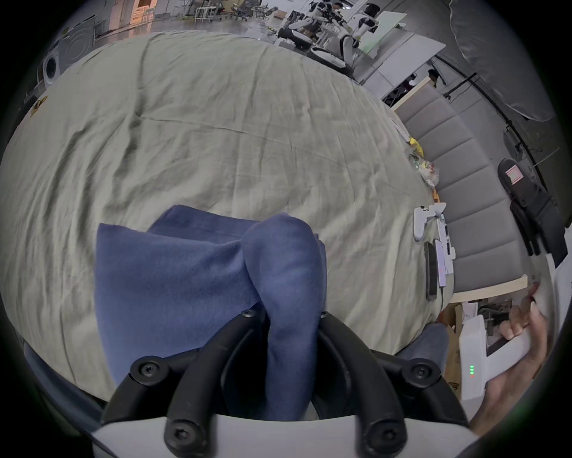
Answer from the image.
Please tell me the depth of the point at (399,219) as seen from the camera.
around 32.7cm
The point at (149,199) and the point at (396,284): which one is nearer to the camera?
the point at (149,199)
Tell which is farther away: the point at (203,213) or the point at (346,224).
the point at (346,224)
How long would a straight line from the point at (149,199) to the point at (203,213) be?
around 6.0cm
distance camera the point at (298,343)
around 7.5cm
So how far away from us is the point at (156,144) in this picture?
around 14.8cm
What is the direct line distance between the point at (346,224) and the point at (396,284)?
around 16.0cm
